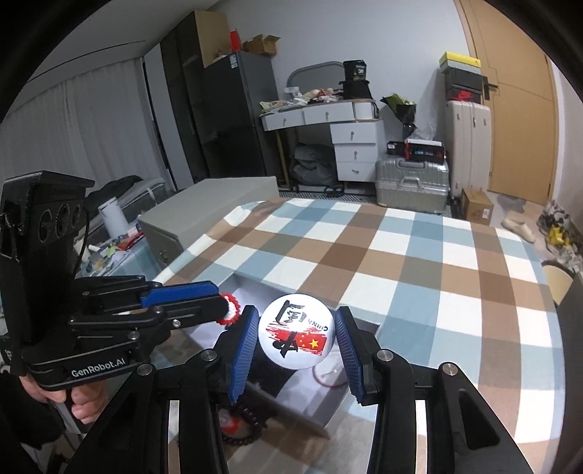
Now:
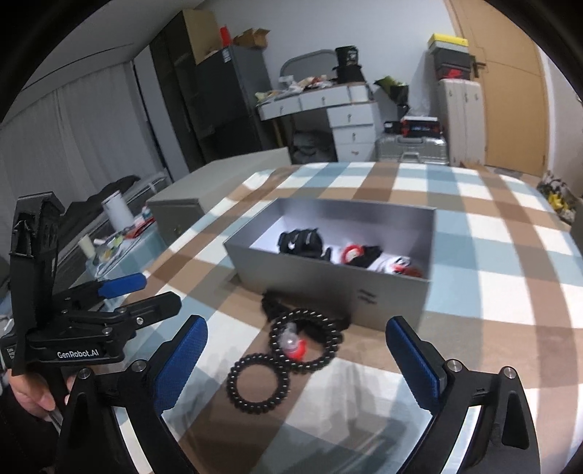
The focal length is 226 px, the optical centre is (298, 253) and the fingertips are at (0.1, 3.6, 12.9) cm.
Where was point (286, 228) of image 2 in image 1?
[242, 299]
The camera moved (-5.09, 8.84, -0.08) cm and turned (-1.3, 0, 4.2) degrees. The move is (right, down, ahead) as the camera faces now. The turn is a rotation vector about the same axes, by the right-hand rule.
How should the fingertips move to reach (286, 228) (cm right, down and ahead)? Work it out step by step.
Same point in image 1: (242, 299)
Lens distortion: small
With the camera's turn undone = (242, 299) rotated by (1.3, 0, -4.2) degrees = (246, 298)
Parallax in y = 298 - 228 = 70 px
Pixels from centre = 298 - 253 = 45 px
Depth = (focal length × move down - pixels from centre × move ahead) / parallax = (226 × 8.84 - 45 × (-0.08)) / 70 = (1997.84 - (-3.6)) / 70 = 2001.44 / 70 = 28.6 cm
Right of the camera = (x - centre x) × depth / focal length = (286 - 298) × 28.6 / 226 = -1.5 cm
Down from the camera = (y - centre y) × depth / focal length = (228 - 253) × 28.6 / 226 = -3.2 cm
From the fingertips = (right, down, depth) - fingertips = (-1.5, -3.2, 28.6) - (0.1, 3.6, 12.9) = (-1.6, -6.8, 15.7) cm
Between the fingers? no
